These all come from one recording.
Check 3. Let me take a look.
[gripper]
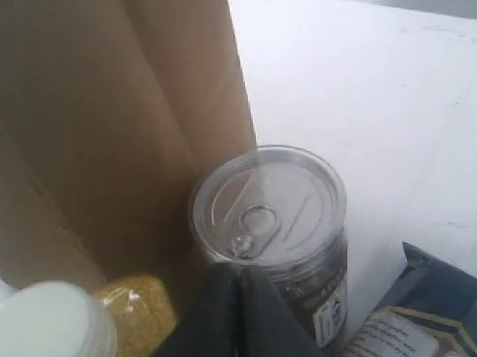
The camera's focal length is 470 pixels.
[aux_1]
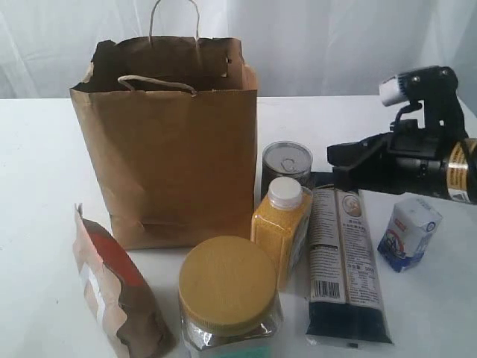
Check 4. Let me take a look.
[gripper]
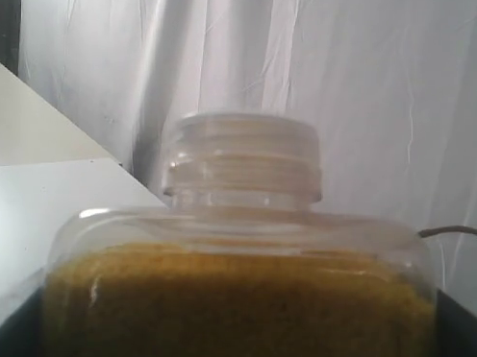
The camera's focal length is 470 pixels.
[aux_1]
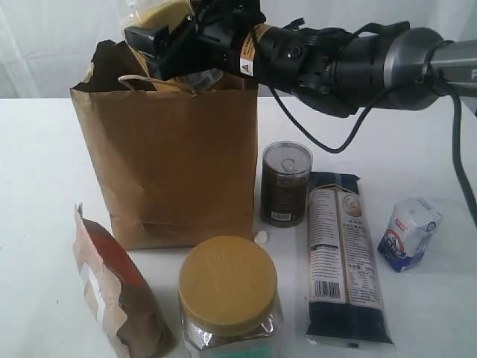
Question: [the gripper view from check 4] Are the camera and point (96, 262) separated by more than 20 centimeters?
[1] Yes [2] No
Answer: [2]

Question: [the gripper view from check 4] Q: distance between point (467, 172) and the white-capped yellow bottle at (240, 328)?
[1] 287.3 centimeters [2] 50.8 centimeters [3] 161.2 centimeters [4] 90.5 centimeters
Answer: [2]

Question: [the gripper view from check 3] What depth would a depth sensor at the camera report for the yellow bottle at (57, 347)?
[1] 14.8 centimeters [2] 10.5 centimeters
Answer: [1]

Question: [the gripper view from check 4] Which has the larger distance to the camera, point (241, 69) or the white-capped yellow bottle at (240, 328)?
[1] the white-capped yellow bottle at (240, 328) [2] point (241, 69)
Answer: [2]

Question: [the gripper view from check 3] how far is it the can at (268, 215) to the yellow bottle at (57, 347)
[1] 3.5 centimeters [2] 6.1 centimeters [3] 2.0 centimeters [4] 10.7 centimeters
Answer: [4]

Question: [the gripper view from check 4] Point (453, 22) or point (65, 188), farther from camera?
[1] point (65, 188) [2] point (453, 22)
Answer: [1]

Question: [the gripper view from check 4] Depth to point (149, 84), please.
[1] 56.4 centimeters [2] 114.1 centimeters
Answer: [2]

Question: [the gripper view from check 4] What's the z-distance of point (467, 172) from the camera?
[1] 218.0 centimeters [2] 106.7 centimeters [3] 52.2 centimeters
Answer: [3]

